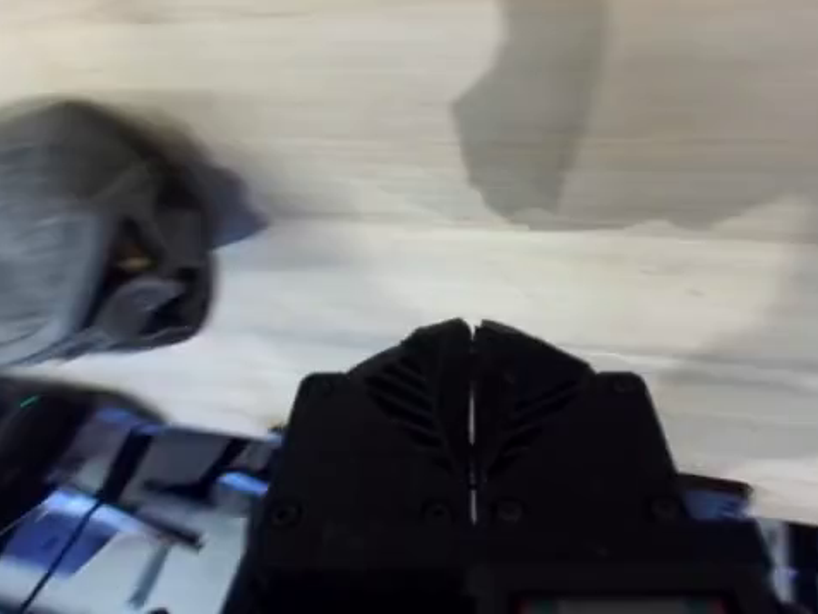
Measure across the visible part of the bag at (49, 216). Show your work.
True size ≈ 9.1 cm
Opposite edges: (34, 108), (69, 357)
Apparent size = √((69 - 34)² + (357 - 108)²) = 251 px
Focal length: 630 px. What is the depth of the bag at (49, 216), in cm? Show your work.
Depth = focal length × true size / apparent size = 630 × 9.1 / 251 = 22.8 cm
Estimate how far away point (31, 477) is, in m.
0.543
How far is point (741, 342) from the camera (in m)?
0.262
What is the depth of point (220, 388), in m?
0.469
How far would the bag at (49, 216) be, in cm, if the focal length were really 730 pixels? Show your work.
Depth = focal length × true size / apparent size = 730 × 9.1 / 251 = 26.5 cm
